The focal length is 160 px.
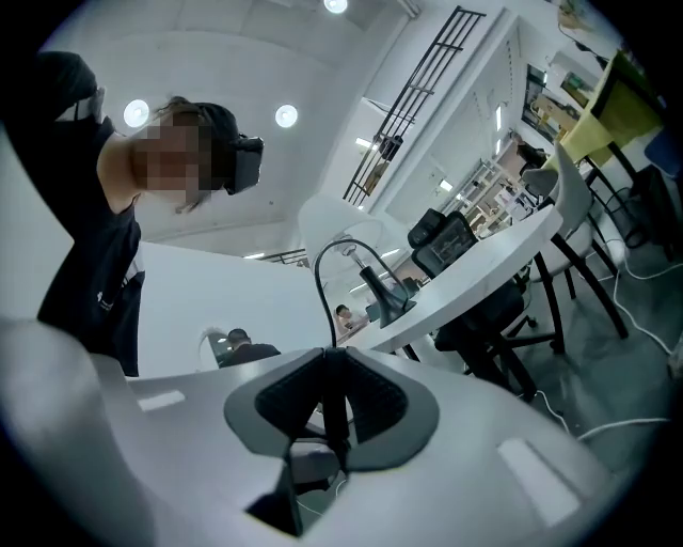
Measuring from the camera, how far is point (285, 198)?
5.178 m

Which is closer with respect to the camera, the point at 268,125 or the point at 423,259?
the point at 423,259

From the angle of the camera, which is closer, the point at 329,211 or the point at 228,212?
the point at 329,211

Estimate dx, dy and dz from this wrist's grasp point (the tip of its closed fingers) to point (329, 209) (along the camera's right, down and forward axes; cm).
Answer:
(-1.7, -19.0, 25.2)

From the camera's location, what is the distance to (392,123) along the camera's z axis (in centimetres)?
269.8

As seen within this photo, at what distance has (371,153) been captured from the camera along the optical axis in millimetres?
3363

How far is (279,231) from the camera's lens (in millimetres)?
6287

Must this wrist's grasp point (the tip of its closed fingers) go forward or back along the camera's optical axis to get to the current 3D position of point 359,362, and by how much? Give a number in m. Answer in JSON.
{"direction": "back", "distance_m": 0.021}

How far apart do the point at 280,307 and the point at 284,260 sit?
9.641 feet

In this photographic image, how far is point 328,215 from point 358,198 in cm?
407.4

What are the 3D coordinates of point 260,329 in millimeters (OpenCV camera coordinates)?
(-985, 756, 1836)

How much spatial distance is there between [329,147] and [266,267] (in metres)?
4.050

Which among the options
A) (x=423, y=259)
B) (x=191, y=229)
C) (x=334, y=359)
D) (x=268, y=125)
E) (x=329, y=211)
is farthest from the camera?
(x=191, y=229)

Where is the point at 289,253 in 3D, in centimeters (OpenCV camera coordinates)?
(-158.8, -49.5, 499.5)

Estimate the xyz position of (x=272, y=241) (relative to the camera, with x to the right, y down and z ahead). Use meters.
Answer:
(-2.888, -1.177, 6.617)

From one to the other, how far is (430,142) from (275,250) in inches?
268.56

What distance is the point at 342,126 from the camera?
3633 mm

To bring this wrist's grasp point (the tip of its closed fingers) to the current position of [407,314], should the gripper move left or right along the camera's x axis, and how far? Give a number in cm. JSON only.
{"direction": "right", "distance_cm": 12.7}

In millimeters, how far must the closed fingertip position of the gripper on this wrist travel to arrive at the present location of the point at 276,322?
2155

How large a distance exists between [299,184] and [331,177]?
1098mm

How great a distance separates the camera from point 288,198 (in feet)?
17.133

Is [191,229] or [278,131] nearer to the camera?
[278,131]

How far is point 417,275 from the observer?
6.191 meters

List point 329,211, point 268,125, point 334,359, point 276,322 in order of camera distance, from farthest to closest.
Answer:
point 268,125, point 276,322, point 329,211, point 334,359

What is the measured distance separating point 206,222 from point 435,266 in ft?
21.025

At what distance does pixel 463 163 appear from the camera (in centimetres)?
318.6

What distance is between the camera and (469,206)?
2199mm
